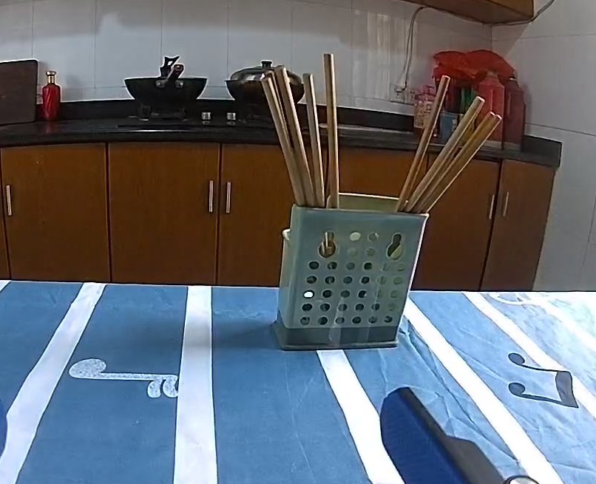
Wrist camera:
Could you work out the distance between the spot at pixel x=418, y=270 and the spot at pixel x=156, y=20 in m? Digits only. 1.56
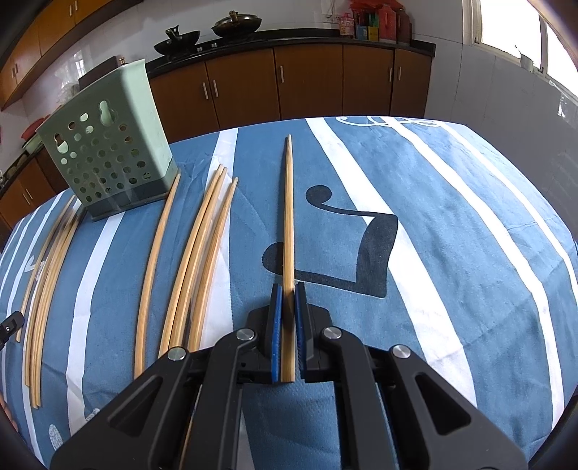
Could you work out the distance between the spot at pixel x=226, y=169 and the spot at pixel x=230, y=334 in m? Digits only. 0.18
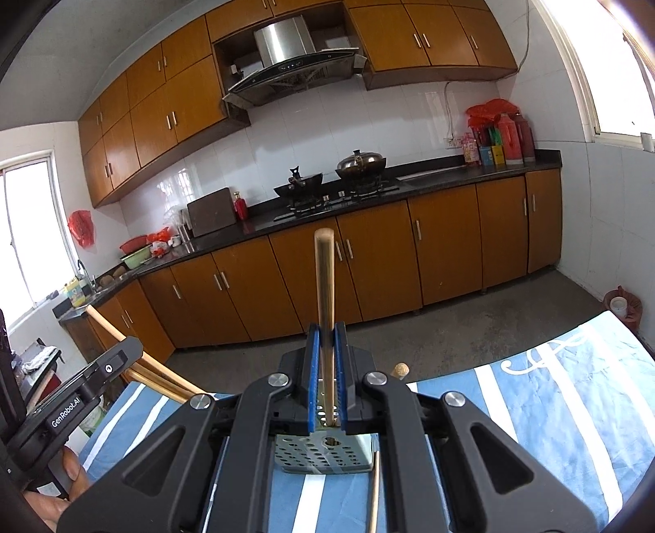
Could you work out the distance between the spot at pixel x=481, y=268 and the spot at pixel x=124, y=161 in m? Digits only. 2.67
